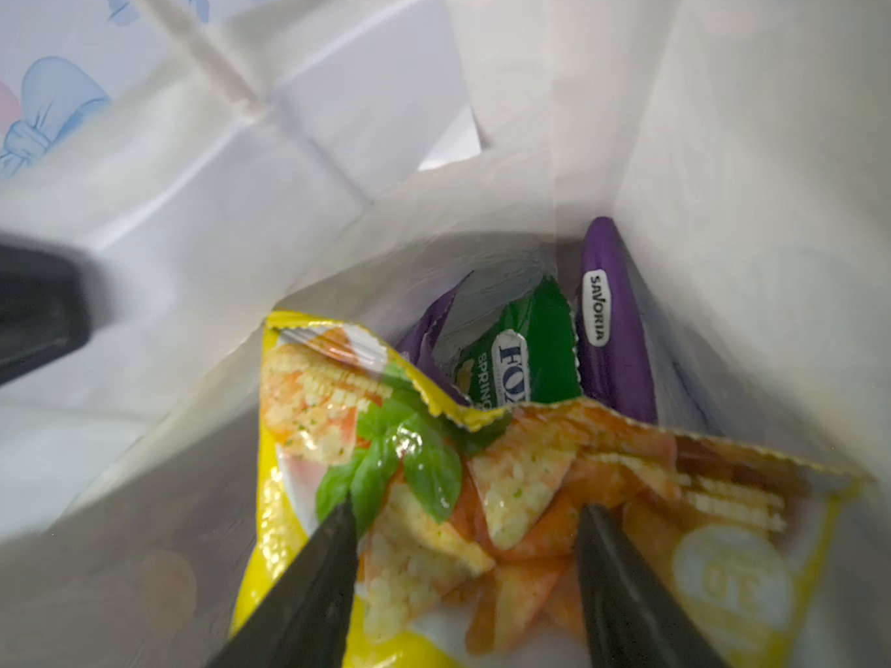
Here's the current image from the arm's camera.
To slide the purple packet near [616, 374] away from the centre of the photo, which side of it should I push, left or right?
Answer:
left
Would it be wrong to say the purple packet near [616, 374] is in the left half of the picture?
Answer:
yes
Zoomed in at the bottom of this image and scrolling up, which of the teal packet near [520, 366] or the yellow snack packet near [468, 486] comes into view first?
Answer:
the yellow snack packet
Were the photo printed and hung upside down on a wall, which of the teal packet near [520, 366] or the yellow snack packet near [468, 486] would be seen nearer the floor?
Answer:
the teal packet
